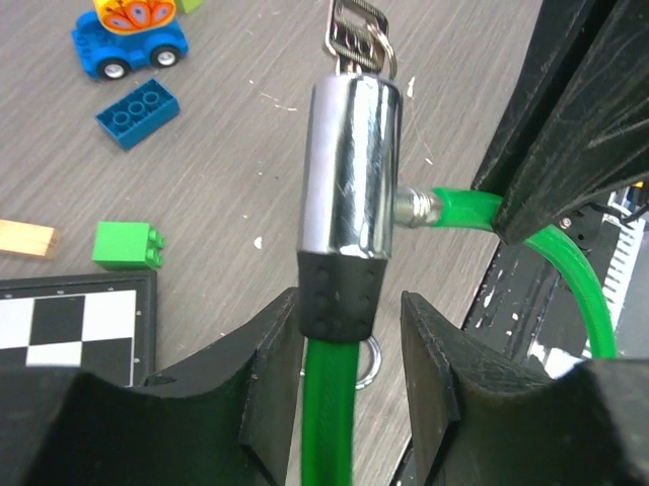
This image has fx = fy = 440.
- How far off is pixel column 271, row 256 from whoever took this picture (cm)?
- About 38.6 cm from the camera.
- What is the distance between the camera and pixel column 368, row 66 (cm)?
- 9.9 cm, roughly.
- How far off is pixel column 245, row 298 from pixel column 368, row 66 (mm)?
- About 297 mm, straight-line.
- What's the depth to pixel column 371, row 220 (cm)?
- Depth: 9.3 cm.
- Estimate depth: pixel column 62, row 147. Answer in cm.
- Estimated at 40.6 cm.
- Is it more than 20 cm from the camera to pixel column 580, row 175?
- Nope.
